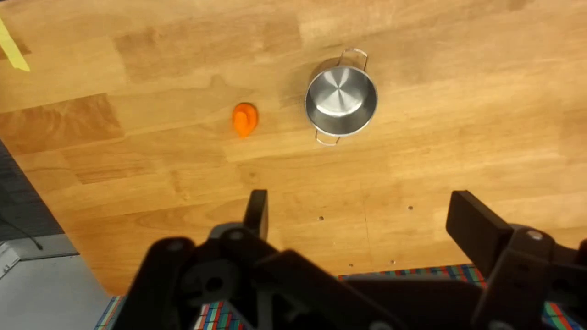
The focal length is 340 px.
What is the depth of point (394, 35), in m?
0.45
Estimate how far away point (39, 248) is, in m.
1.82
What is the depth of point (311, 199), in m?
0.60
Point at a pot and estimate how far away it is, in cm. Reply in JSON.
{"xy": [339, 123], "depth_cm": 48.9}
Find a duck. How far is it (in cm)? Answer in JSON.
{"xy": [244, 119], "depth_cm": 49.0}
